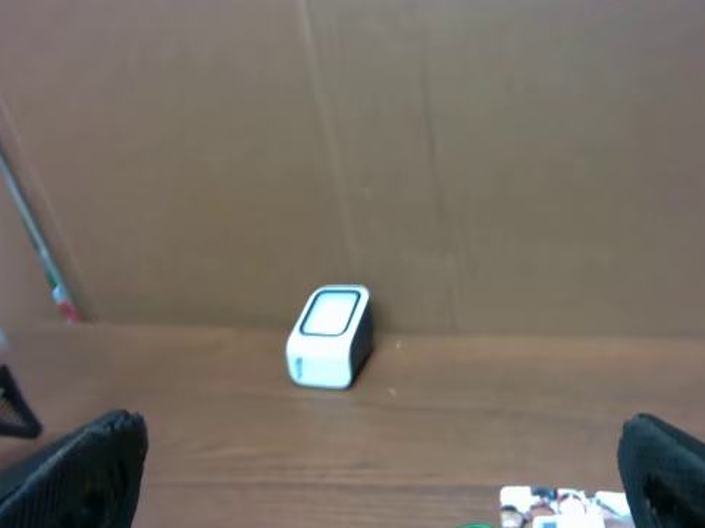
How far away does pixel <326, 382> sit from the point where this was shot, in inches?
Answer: Approx. 24.4 in.
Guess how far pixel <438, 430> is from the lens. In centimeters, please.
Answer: Approx. 50.6 cm.
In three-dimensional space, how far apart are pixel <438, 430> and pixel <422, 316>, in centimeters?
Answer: Approx. 22.0 cm.
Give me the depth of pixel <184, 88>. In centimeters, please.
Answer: Approx. 70.4 cm.
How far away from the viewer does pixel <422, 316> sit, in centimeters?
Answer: Approx. 70.0 cm.
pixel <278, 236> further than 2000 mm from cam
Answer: Nope.
